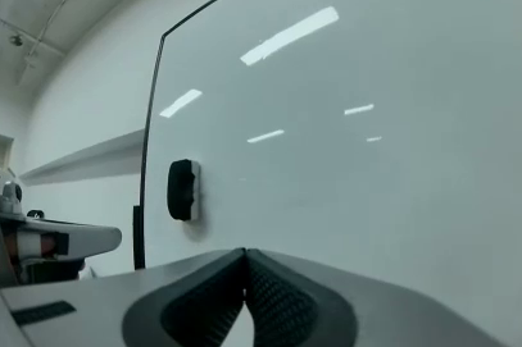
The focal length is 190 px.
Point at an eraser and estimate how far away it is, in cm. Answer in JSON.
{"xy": [184, 190], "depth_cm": 33.1}
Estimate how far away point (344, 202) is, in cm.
22.4
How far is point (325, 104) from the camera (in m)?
0.26
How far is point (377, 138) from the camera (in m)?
0.22
